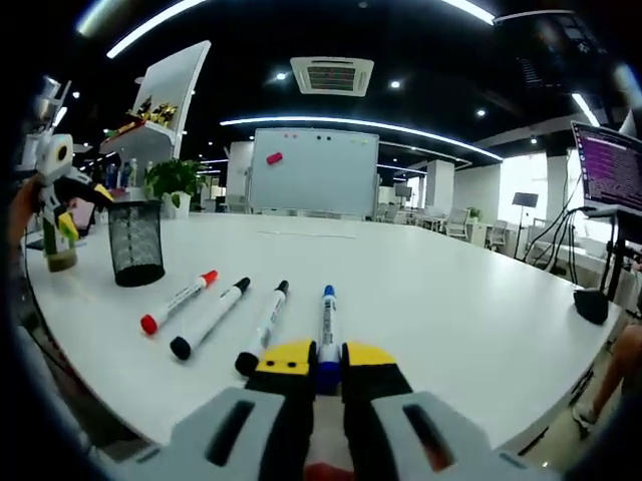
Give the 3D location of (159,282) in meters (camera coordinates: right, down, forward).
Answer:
(-0.209, 0.050, 0.190)

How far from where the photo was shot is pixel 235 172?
4.715m

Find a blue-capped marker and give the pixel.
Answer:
[327,326]

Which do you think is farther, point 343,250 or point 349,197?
point 349,197

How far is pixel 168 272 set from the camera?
224mm

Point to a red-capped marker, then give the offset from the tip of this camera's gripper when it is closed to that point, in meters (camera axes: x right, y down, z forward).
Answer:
(179, 301), offset (-0.145, -0.002, 0.016)

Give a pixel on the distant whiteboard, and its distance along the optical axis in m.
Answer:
[314,169], 1.386 m

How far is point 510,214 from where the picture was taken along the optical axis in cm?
384.6

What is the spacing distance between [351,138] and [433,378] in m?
1.473

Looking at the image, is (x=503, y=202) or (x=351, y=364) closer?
(x=351, y=364)

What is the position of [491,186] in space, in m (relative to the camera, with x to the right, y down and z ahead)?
(4.426, -1.504, 4.558)

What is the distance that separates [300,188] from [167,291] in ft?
4.274

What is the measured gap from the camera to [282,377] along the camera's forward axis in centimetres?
6.6

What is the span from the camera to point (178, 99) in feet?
2.931

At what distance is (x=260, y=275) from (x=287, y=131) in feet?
4.458

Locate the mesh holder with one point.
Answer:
[136, 242]

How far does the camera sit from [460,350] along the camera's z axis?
0.124 m

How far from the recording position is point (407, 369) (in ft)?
0.367

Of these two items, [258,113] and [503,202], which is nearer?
[258,113]

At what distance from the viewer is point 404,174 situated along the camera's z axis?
19.180 feet

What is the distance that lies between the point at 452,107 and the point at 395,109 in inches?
45.57
